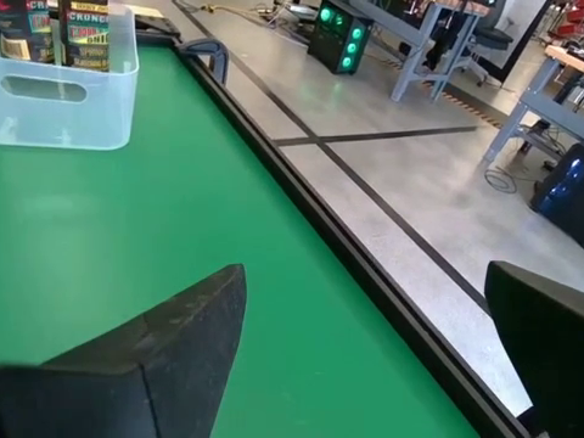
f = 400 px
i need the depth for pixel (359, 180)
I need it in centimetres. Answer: It's 203.9 centimetres away.
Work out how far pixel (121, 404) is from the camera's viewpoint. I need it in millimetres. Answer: 57 millimetres.
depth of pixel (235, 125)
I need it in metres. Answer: About 0.490 metres from the camera.
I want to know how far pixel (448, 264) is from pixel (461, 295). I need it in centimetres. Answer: roughly 17.0 centimetres
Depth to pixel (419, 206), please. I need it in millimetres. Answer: The depth is 2008 millimetres.
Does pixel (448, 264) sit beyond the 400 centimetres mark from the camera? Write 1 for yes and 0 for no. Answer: 0
